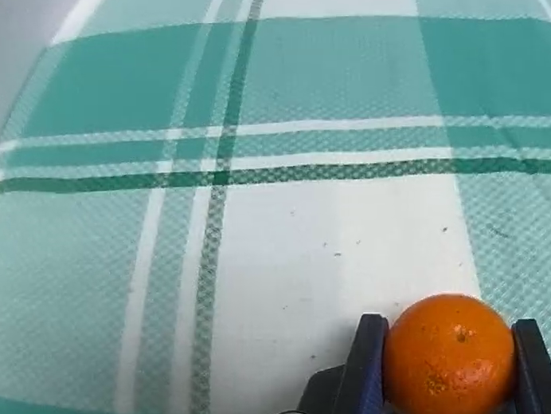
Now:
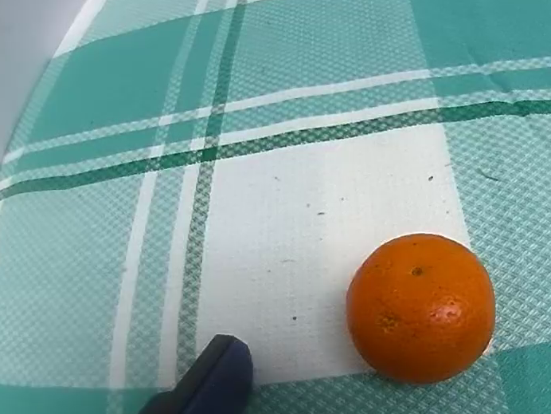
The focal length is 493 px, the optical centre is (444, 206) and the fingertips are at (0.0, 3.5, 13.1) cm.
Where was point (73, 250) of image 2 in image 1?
[73, 261]
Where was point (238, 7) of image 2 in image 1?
[249, 22]
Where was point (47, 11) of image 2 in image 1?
out of view
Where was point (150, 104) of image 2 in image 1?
[156, 114]
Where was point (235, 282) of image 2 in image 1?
[250, 316]
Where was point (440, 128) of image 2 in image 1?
[453, 180]
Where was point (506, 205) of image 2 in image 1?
[514, 261]
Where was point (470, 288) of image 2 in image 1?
[501, 352]
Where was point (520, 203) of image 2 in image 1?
[527, 260]
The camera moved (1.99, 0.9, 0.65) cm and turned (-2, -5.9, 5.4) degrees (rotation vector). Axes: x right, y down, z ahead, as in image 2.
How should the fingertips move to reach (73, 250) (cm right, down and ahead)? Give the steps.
Match in image 1: (73, 261)
Lens distortion: too large to triangulate
Depth by eye ≈ 12.8 cm
Right of the camera ≈ -12.2 cm
Down from the camera ≈ 1.4 cm
From the fingertips = (right, down, depth) - fingertips = (-12.2, 1.4, 12.8) - (0.0, 3.5, 13.1) = (-12.2, -2.1, -0.3) cm
If I closed now, would that point be between the fingertips? no
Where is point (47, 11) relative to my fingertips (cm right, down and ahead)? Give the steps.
Match in image 1: out of view, so can't triangulate
Depth by eye ≈ 18.9 cm
Right of the camera ≈ -21.9 cm
Down from the camera ≈ -10.7 cm
From the fingertips = (right, down, depth) - fingertips = (-21.9, -10.7, 18.9) - (0.0, 3.5, 13.1) = (-21.9, -14.2, 5.8) cm
If I closed now, would that point be between the fingertips? no
